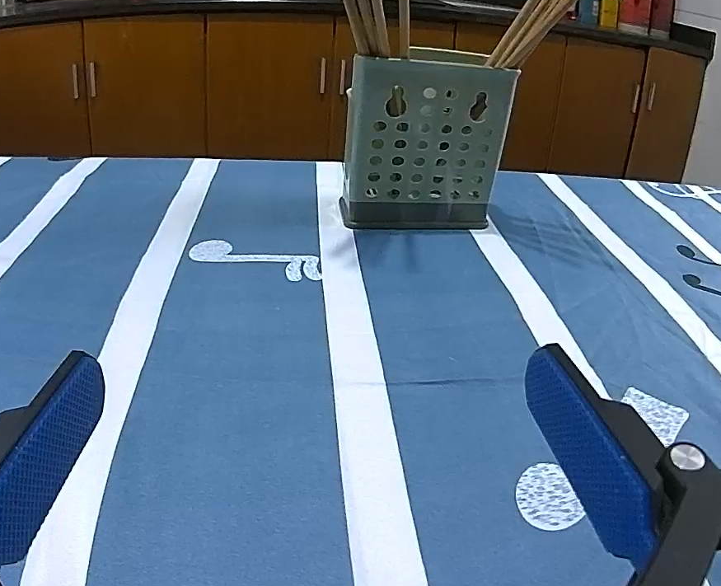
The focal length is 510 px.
Operator: What's the camera depth reading for the table near [236, 372] in centimetres? Digits only.
Robot: 27.2
Operator: What's the camera depth reading for the spot at [119, 372] in centimetres? Digits only.
Robot: 25.7
Operator: What's the camera depth reading for the spot at [124, 287] in centimetres? Digits only.
Robot: 32.2
Operator: What's the camera depth reading for the spot at [173, 545] in centimetres? Digits only.
Robot: 18.2
Operator: What's the camera depth reading for the spot at [661, 58] in centimetres? Digits only.
Robot: 156.1
Operator: What's the camera depth reading for the spot at [592, 27] in centimetres? Digits only.
Robot: 153.3
